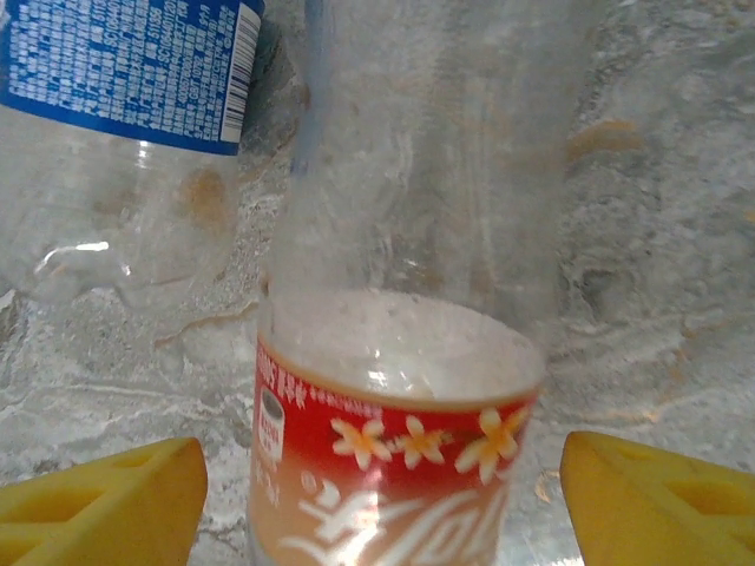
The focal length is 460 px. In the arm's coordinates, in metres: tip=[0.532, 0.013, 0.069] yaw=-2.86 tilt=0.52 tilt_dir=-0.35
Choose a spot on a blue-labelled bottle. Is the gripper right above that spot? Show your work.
Blue-labelled bottle: at (130, 71)
Where the gripper would land: (384, 457)
Offset right in the image: about -0.056 m
Offset up in the image: about 0.081 m
Image right, in the arm's axes = (cos(yaw), sin(yaw)) = (cos(-2.86), sin(-2.86)) = (-0.961, -0.278)
Image up, in the arm's axes = (-sin(yaw), cos(yaw)) = (0.278, -0.961)
Move = offset right * image right + offset up * image up = -0.056 * (-0.961, -0.278) + 0.081 * (0.278, -0.961) = (0.076, -0.062) m
Target = tip + move = (0.532, 0.013) + (0.076, -0.062) = (0.608, -0.049) m
Distance to move = sqrt(0.076^2 + (-0.062)^2) = 0.098 m
Lined up (within 0.02 m)? 0.098 >= 0.02, so no
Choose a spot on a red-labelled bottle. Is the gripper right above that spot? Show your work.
Red-labelled bottle: at (395, 460)
Where the gripper would land: (384, 457)
Offset right in the image: about 0.007 m
Offset up in the image: about 0.007 m
Image right, in the arm's axes = (cos(yaw), sin(yaw)) = (cos(-2.86), sin(-2.86)) = (-0.961, -0.278)
Image up, in the arm's axes = (-sin(yaw), cos(yaw)) = (0.278, -0.961)
Move = offset right * image right + offset up * image up = 0.007 * (-0.961, -0.278) + 0.007 * (0.278, -0.961) = (-0.005, -0.009) m
Target = tip + move = (0.532, 0.013) + (-0.005, -0.009) = (0.527, 0.004) m
Distance to move = sqrt((-0.005)^2 + (-0.009)^2) = 0.010 m
Lined up (within 0.02 m)? 0.010 < 0.02, so yes
